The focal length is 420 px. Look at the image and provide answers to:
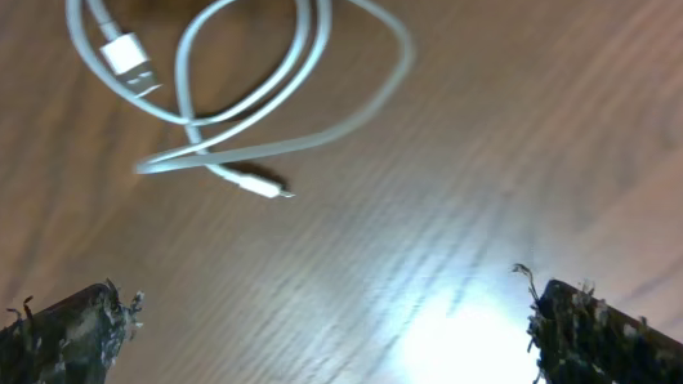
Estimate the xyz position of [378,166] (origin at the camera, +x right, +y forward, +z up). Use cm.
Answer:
(1.7, 20.0, 1.2)

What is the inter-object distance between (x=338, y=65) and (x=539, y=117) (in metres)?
0.097

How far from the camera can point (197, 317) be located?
8.49 inches

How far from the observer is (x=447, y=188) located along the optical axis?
8.08 inches

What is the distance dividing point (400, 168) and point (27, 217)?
0.603 ft

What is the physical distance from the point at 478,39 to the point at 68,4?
7.20 inches

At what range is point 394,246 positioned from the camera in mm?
211

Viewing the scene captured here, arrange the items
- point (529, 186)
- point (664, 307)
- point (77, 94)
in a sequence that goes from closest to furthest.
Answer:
point (77, 94) → point (529, 186) → point (664, 307)

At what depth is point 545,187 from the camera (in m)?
0.208

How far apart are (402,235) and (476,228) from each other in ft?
0.120

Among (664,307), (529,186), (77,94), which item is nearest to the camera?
(77,94)

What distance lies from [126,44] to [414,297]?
0.183 m

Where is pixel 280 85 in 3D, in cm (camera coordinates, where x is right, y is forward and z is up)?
(-2.8, 18.8, 4.8)

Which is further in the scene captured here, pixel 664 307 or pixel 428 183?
pixel 664 307

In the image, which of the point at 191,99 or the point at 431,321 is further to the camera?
the point at 431,321

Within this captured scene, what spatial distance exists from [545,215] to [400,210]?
72mm

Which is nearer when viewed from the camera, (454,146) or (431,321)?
(454,146)

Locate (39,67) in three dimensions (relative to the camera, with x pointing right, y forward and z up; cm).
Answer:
(-13.8, 18.0, 5.7)

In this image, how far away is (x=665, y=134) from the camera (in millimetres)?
205

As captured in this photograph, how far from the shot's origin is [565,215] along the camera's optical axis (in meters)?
0.213

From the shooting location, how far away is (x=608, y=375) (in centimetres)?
8.0

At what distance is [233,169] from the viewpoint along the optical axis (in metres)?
0.196

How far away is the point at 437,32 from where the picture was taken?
0.611 feet
